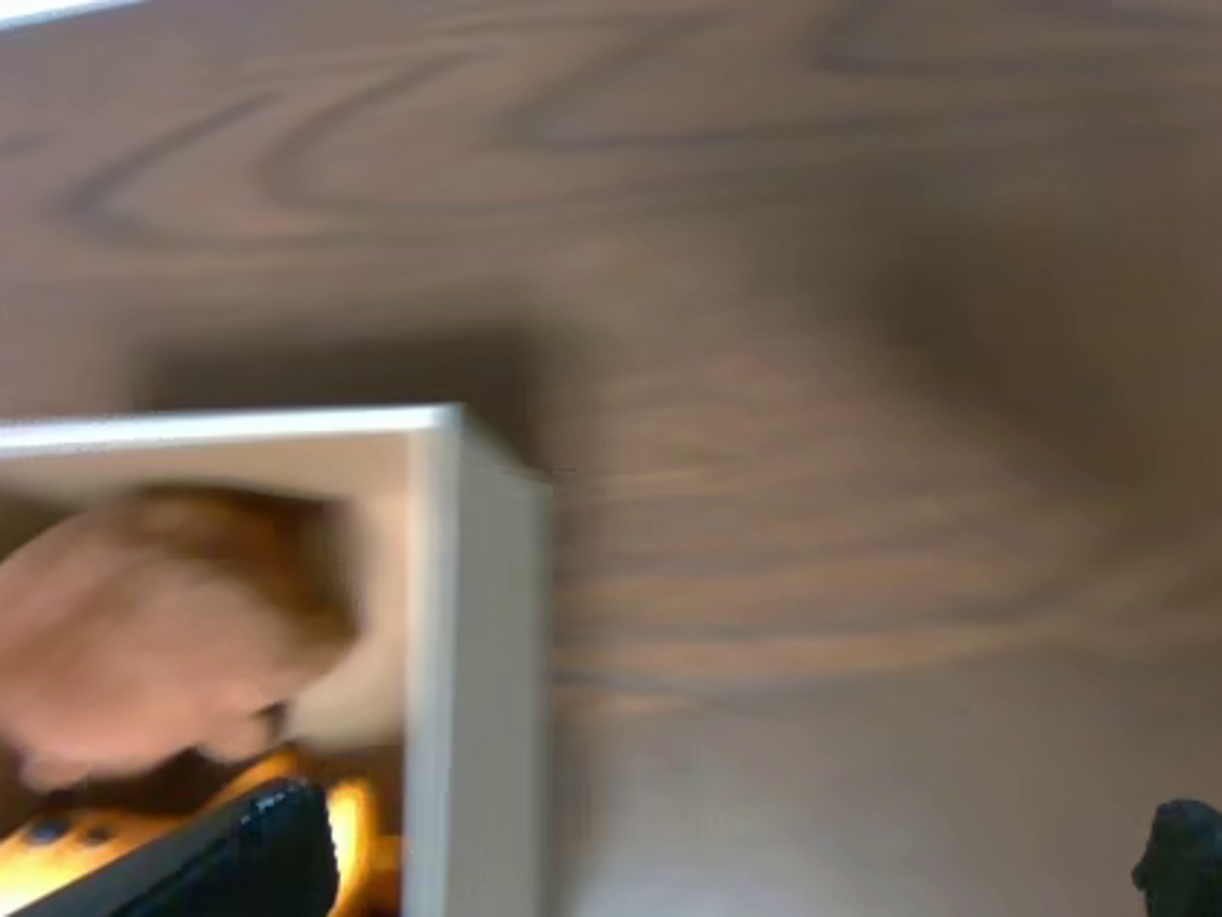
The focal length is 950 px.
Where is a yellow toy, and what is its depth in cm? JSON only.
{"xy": [62, 845], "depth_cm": 28.8}
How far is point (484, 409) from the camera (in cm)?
37.3
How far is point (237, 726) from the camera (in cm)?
32.5
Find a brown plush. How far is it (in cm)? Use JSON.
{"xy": [152, 624], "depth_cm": 29.1}
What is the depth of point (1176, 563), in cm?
33.6
